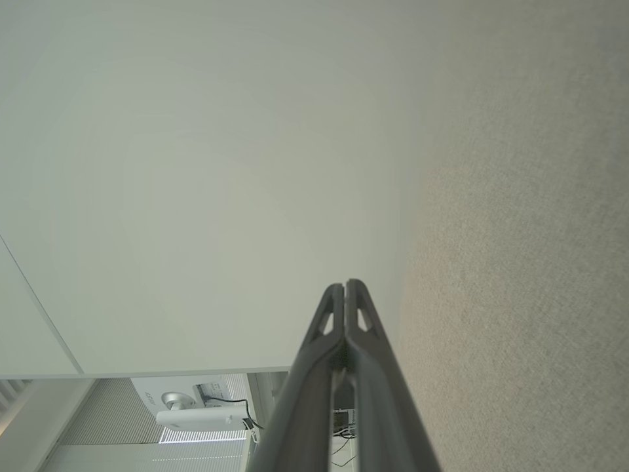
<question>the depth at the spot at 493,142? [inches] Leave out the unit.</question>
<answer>9</answer>
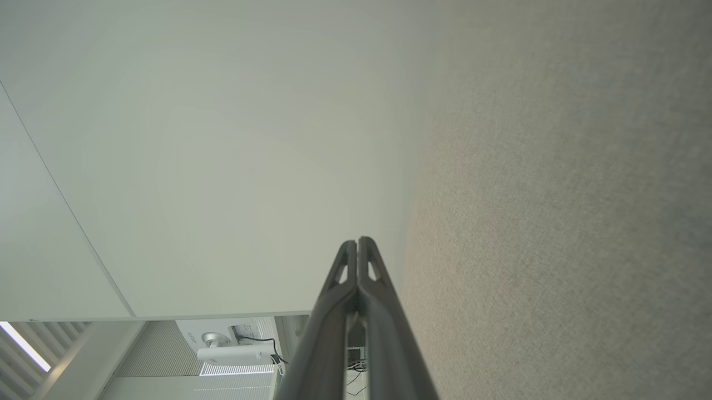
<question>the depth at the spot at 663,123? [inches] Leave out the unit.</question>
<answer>4</answer>
